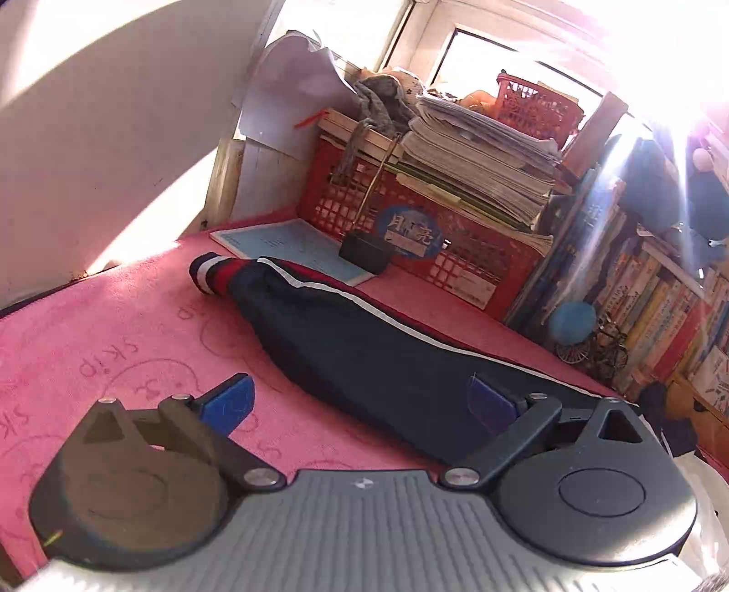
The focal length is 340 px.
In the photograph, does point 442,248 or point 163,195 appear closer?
point 163,195

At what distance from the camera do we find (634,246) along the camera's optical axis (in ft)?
1.332

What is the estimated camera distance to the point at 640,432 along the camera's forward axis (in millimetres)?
62

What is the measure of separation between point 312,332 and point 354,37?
493 millimetres

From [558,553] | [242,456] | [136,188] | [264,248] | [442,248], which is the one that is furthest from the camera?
[442,248]

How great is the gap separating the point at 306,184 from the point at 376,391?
38.1cm

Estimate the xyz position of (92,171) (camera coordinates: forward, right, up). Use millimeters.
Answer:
(194, -216, 98)

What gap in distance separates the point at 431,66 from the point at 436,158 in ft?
1.243

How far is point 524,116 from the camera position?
1.361ft

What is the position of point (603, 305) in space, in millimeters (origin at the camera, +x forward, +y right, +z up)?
(450, 387, -19)

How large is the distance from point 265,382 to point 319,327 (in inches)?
2.58

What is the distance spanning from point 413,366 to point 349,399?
0.271 ft

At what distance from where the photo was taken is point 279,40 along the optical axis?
0.970ft

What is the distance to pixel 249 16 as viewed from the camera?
24.1cm

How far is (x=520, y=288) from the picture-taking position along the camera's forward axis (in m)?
0.453

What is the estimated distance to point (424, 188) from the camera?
388 millimetres

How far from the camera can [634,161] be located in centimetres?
35.3

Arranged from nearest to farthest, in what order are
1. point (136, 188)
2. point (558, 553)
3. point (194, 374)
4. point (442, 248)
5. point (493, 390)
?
point (558, 553), point (493, 390), point (194, 374), point (136, 188), point (442, 248)

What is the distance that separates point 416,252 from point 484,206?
5.23 inches

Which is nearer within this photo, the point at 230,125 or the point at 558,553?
the point at 558,553

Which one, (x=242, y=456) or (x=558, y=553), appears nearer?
(x=558, y=553)

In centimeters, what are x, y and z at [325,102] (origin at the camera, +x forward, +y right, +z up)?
(44.0, -5.5, 28.1)

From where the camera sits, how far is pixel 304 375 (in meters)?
0.236
